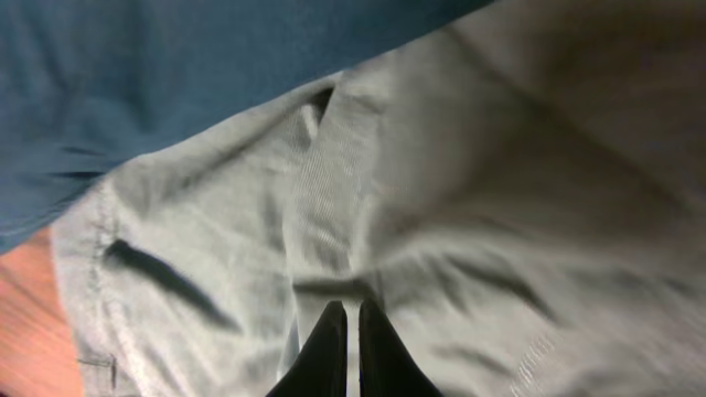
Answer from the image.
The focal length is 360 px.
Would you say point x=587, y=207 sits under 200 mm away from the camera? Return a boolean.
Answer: true
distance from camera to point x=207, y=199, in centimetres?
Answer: Its depth is about 14.8 cm.
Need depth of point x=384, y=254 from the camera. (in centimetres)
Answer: That's 12.8 cm.
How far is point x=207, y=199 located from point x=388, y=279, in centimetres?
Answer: Just about 8.1 cm.
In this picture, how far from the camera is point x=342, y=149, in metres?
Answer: Estimated at 0.122 m.
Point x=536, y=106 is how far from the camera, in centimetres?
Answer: 9.8 cm, roughly.
